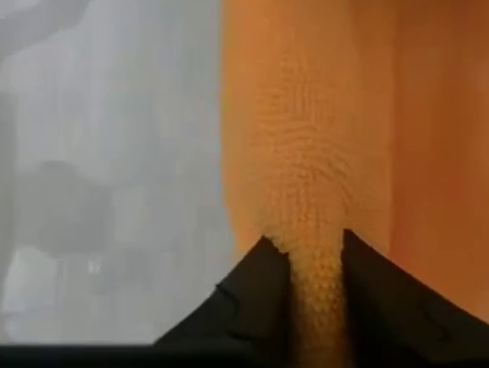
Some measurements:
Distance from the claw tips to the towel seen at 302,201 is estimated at 2.0 cm.
